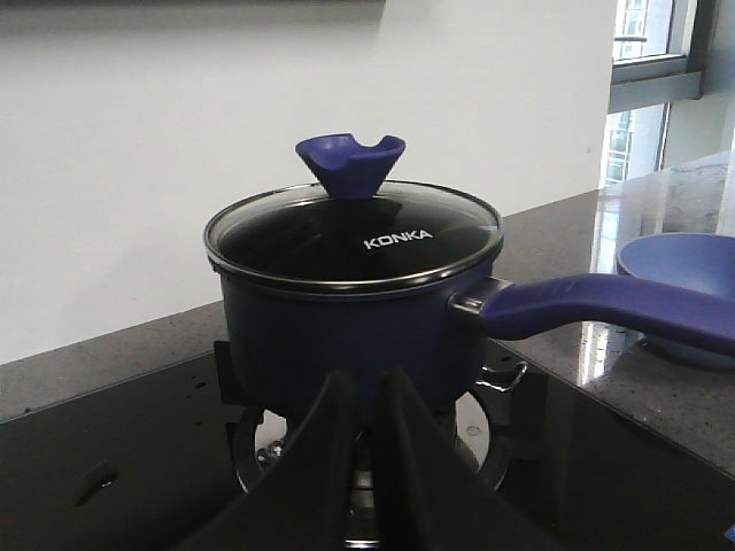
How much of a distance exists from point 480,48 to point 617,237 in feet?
0.910

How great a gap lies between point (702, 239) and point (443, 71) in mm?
324

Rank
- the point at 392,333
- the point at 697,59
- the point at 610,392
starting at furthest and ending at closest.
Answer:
the point at 697,59 → the point at 610,392 → the point at 392,333

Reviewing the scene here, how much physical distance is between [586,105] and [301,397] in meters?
0.689

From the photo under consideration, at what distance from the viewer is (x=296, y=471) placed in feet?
0.237

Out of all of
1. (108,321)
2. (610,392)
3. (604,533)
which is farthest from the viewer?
(108,321)

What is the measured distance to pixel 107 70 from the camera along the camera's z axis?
468 millimetres

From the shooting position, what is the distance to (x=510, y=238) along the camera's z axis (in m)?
0.694

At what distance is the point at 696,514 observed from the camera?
1.033 feet

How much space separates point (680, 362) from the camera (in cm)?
44.8

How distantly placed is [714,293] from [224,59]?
47.9 centimetres

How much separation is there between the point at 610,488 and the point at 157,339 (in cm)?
38.1

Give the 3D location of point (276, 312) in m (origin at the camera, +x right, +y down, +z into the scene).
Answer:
(-0.045, 0.029, 0.277)

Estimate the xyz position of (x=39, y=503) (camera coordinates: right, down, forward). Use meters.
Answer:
(-0.197, 0.150, 0.342)

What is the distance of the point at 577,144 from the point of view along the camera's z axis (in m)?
0.829

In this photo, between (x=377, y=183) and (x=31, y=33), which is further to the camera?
(x=31, y=33)

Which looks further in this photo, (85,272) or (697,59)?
(697,59)

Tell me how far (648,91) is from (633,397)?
1323mm

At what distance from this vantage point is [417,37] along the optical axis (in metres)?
0.622

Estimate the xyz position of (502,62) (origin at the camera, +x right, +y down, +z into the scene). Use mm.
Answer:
(165, -234, 700)

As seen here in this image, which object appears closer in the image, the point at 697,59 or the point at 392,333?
the point at 392,333

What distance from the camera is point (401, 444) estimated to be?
0.261ft

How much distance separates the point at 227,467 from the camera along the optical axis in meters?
0.363
